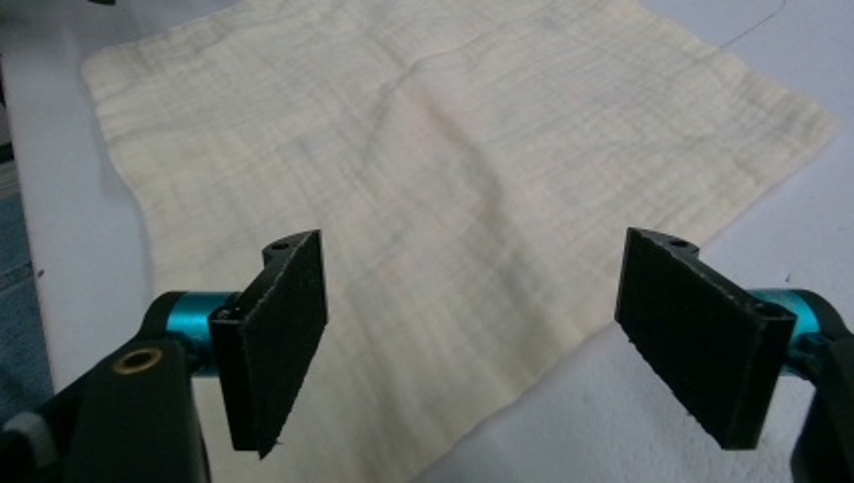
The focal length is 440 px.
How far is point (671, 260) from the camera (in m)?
0.084
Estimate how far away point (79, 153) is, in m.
0.211
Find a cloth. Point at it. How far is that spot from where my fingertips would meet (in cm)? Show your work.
Where the fingertips would meet: at (461, 266), depth ~ 11.2 cm
Cloth: at (476, 131), depth ~ 20.1 cm
Ahead = object depth - fingertip depth = 20.1 - 11.2 = 8.9 cm
Right of the fingertips ~ 1.4 cm
Down from the fingertips ~ -5.7 cm
Straight-line distance = sqrt(ahead**2 + right**2 + down**2) = sqrt(8.9**2 + 1.4**2 + (-5.7)**2) = 10.7 cm
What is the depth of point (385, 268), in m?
0.160
